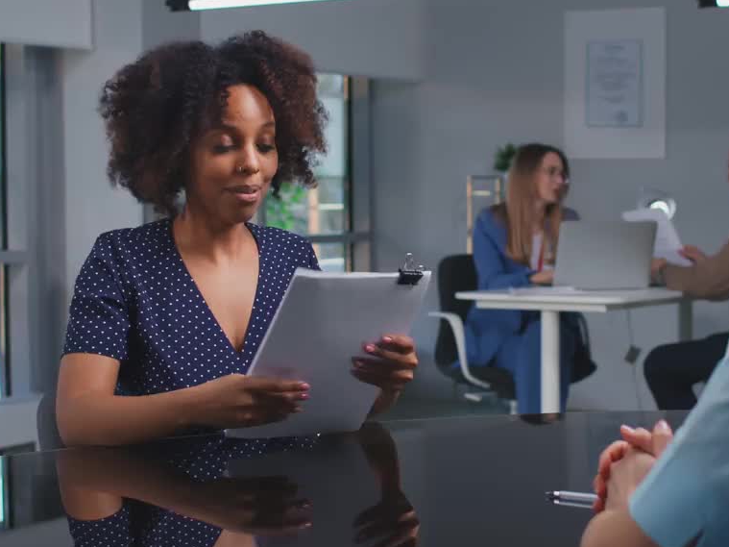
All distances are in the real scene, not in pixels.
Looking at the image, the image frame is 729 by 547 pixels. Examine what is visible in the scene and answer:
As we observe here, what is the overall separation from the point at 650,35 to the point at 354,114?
221 cm

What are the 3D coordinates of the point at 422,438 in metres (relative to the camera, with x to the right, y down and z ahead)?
(0.10, 0.28, 1.94)

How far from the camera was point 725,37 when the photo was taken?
6920mm

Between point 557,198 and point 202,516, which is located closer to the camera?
point 202,516

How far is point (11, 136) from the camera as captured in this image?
19.6 ft

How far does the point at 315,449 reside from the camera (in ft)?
6.03

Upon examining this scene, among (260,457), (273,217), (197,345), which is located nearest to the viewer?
(260,457)

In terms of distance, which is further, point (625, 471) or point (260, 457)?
point (260, 457)

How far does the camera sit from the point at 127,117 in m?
2.29

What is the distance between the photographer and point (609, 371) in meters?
7.53

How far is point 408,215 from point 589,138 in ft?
4.77

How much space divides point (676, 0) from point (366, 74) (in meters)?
2.04

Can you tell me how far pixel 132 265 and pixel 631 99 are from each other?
5.66 m

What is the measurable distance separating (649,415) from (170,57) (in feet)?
3.79

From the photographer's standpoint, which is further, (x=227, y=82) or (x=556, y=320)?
(x=556, y=320)

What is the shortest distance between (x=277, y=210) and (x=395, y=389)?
5.76 m

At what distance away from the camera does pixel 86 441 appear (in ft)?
6.43

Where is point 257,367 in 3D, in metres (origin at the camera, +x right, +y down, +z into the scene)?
(-0.16, 0.14, 1.79)

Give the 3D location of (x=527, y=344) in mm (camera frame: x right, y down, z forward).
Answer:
(798, 347, 5659)

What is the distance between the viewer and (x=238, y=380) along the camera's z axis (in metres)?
1.82

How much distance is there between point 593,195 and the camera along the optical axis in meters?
7.42

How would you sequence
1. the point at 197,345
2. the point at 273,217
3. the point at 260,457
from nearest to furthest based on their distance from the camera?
the point at 260,457 < the point at 197,345 < the point at 273,217

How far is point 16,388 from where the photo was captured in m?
6.07
